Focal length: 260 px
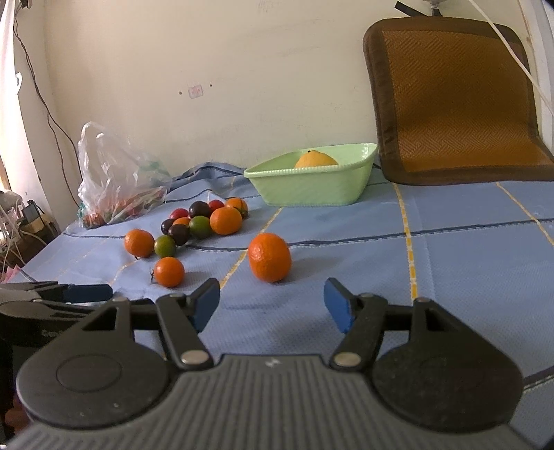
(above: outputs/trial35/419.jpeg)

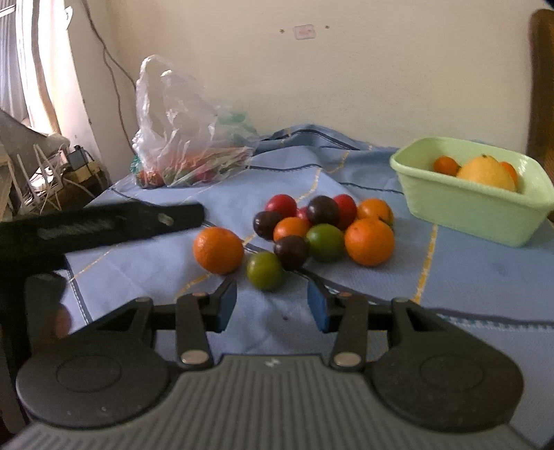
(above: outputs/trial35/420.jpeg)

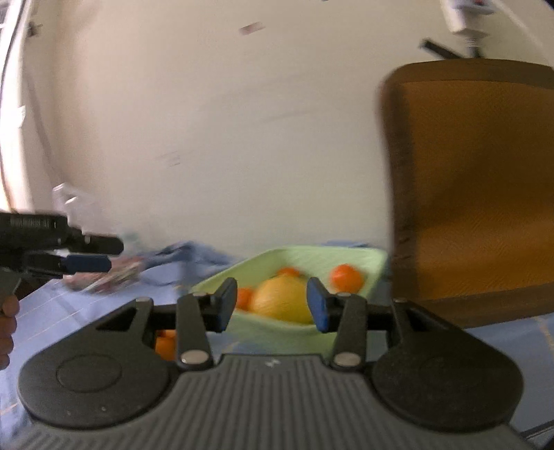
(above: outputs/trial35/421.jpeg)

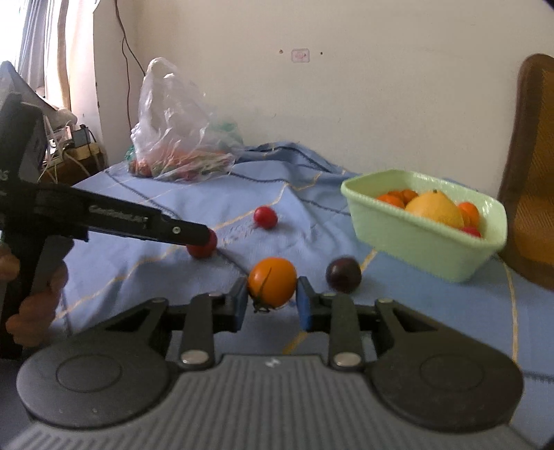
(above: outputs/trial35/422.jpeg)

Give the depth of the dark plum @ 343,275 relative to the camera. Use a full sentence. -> The distance between the camera and the dark plum @ 343,275 comes out to 18.1 cm.
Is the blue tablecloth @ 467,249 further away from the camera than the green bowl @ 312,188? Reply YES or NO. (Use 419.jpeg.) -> NO
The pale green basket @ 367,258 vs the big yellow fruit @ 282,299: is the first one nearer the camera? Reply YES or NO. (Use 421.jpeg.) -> NO
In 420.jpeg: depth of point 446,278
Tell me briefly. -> The range from the camera to point 446,278 is 15.0 cm.
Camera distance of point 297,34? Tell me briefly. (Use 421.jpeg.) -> The range from the camera to point 297,34 is 28.9 cm.
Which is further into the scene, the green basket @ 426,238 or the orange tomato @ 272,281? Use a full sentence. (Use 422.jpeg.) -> Of the green basket @ 426,238 and the orange tomato @ 272,281, the more distant from the viewpoint is the green basket.
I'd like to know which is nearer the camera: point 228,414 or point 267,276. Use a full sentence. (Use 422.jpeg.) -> Between point 228,414 and point 267,276, the one closer to the camera is point 228,414.
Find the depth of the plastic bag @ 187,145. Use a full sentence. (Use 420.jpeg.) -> From where the picture was taken, the plastic bag @ 187,145 is about 40.0 cm away.
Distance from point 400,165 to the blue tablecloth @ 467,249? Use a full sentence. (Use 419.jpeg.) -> The vector from the blue tablecloth @ 467,249 to point 400,165 has a length of 25.9 cm.
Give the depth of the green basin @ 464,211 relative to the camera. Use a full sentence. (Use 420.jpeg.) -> The estimated depth of the green basin @ 464,211 from the camera is 17.2 cm.
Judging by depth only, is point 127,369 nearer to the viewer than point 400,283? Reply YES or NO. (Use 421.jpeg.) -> YES
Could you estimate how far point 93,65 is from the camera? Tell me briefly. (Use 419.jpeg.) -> Looking through the camera, point 93,65 is about 49.2 cm away.
